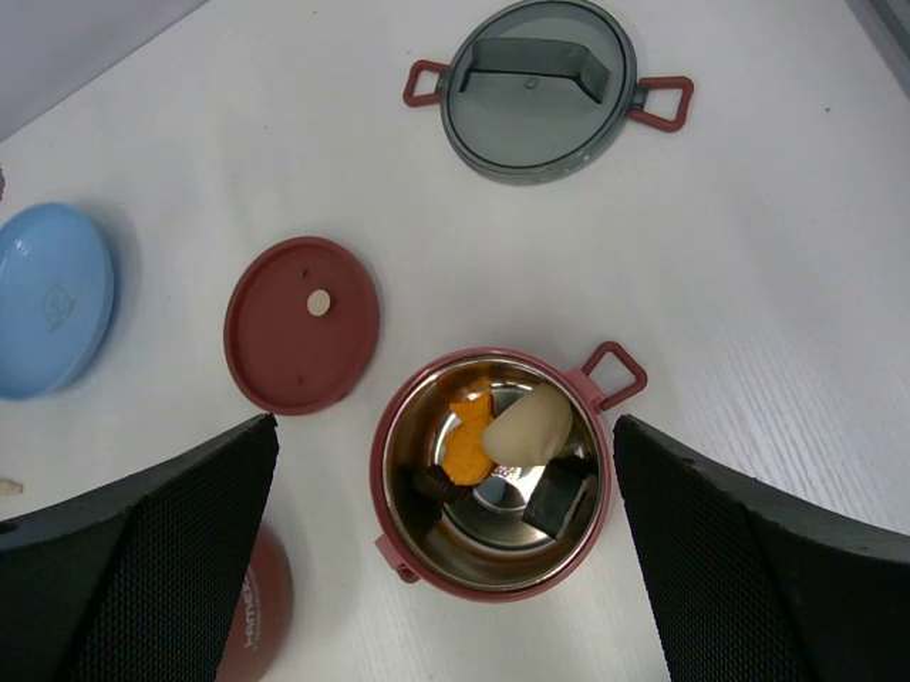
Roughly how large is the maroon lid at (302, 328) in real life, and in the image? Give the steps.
True size ≈ 14.3 cm
Opposite edges: (302, 237), (302, 414)
Apparent size = 414 − 237 = 177 px
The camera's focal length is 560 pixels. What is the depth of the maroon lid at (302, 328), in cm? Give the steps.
Depth = focal length × true size ÷ apparent size = 560 × 14.3 ÷ 177 = 45.2 cm
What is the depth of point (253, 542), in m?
0.13
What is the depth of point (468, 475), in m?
0.36
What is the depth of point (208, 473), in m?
0.11
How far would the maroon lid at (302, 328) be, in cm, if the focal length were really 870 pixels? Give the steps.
Depth = focal length × true size ÷ apparent size = 870 × 14.3 ÷ 177 = 70.3 cm
